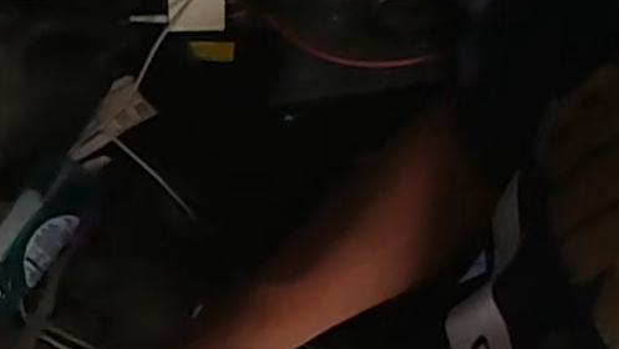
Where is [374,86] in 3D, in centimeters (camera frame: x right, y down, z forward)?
(5.0, -7.3, 64.2)

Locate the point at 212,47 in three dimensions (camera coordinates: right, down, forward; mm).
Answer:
(-83, -108, 641)

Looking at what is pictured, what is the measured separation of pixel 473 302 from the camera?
15.01 inches

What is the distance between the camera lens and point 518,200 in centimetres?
35.5

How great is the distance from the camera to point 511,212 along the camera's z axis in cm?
36.4

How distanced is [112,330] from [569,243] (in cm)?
38.1

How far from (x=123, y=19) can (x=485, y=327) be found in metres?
0.40

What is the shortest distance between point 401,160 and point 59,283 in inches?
11.59

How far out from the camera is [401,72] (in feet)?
2.11

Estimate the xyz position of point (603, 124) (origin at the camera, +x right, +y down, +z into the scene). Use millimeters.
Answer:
(99, -18, 285)

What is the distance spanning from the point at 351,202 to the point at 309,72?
0.19 meters

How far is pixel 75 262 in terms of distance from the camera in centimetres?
59.7

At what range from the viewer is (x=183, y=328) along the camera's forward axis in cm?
56.7

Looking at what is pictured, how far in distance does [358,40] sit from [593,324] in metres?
0.41

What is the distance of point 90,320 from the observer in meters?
0.58

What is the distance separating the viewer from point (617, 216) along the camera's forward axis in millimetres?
272

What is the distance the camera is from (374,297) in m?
0.48

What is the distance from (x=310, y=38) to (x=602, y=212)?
0.41 metres
